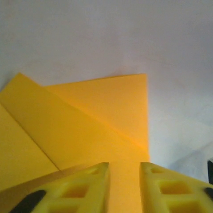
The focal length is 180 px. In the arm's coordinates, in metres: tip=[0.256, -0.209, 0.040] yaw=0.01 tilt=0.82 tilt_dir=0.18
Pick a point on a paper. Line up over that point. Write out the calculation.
Paper: pixel (91, 114)
Where the gripper would land: (94, 152)
Gap right in the picture ≈ 0.000 m
Gap up in the picture ≈ 0.026 m
Picture right, in the arm's axes = (cos(yaw), sin(yaw)) = (cos(0.01), sin(0.01)) = (1.000, 0.010)
Picture up, in the arm's axes = (-sin(yaw), cos(yaw)) = (-0.010, 1.000)
Move = gap right * picture right + gap up * picture up = 0.000 * (1.000, 0.010) + 0.026 * (-0.010, 1.000) = (0.000, 0.026) m
Goal = tip + move = (0.256, -0.209) + (0.000, 0.026) = (0.256, -0.183) m
Distance to move = sqrt(0.000^2 + 0.026^2) = 0.026 m
Lined up before the move (within 0.02 m)? 0.026 >= 0.02, so no
